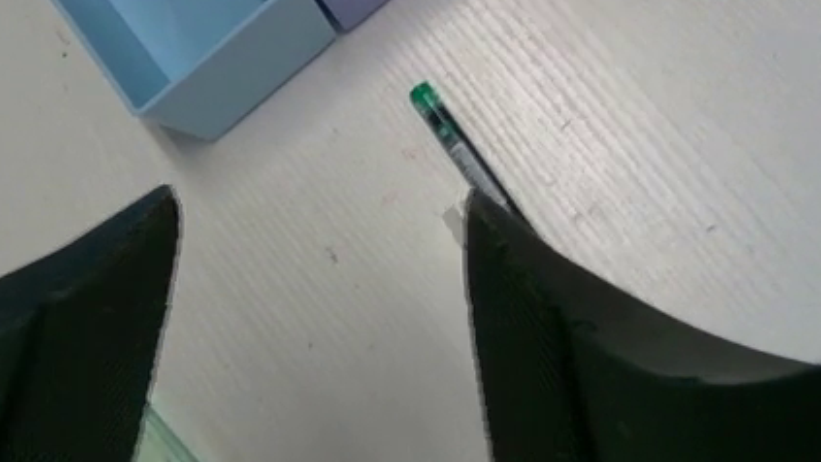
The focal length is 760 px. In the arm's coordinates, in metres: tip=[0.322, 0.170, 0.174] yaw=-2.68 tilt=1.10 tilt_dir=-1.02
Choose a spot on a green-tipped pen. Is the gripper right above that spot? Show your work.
Green-tipped pen: pixel (449, 136)
Spot straight below the gripper: (407, 243)
Offset right in the picture ~ 0.017 m
Offset up in the picture ~ 0.042 m
Picture right, in the arm's axes = (cos(yaw), sin(yaw)) = (cos(-2.68), sin(-2.68)) = (-0.895, -0.445)
Picture up, in the arm's axes = (-sin(yaw), cos(yaw)) = (0.445, -0.895)
Move = offset right * picture right + offset up * picture up = 0.017 * (-0.895, -0.445) + 0.042 * (0.445, -0.895) = (0.003, -0.045) m
Target = tip + move = (0.322, 0.170) + (0.003, -0.045) = (0.325, 0.125) m
Distance to move = sqrt(0.003**2 + (-0.045)**2) = 0.045 m
Lined up (within 0.02 m)? 0.045 >= 0.02, so no
